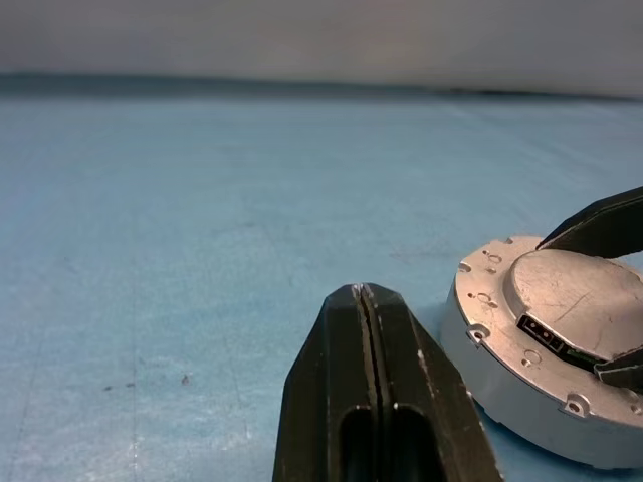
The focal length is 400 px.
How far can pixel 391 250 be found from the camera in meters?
0.246

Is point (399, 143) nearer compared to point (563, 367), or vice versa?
point (563, 367)

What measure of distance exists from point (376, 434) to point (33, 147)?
0.358 m

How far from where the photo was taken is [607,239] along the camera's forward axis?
0.549 ft

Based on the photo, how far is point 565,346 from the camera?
5.25 inches

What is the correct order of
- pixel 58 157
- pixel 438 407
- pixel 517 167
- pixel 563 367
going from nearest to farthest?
pixel 438 407 < pixel 563 367 < pixel 58 157 < pixel 517 167

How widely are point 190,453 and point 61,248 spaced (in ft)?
0.473

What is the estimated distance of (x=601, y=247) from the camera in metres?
0.169

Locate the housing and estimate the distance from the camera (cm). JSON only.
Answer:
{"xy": [543, 351], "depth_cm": 13.8}

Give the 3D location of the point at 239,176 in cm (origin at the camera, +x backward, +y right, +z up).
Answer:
(-30.9, -6.4, 5.4)

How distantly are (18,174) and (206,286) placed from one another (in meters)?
0.183

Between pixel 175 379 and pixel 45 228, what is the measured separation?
0.457 feet

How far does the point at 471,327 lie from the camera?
0.148m

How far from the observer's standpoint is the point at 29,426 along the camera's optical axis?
0.133 meters

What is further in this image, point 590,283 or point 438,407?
point 590,283

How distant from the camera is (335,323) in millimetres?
78

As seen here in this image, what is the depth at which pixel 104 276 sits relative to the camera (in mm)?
200

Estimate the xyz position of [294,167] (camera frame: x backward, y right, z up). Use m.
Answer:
(-0.334, -0.023, 0.066)
